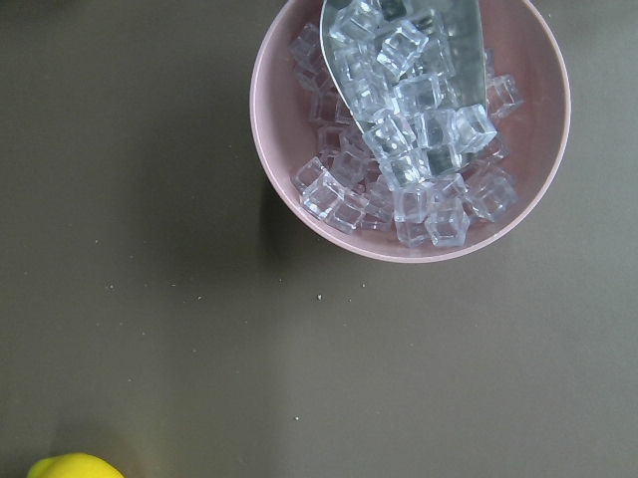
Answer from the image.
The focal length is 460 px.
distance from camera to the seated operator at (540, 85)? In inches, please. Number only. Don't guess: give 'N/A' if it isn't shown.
N/A
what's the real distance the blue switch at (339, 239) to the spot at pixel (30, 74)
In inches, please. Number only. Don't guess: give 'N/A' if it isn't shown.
N/A
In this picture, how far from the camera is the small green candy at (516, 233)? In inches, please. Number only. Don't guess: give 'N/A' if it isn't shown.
N/A
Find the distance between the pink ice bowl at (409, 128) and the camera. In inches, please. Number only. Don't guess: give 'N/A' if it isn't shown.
11.5
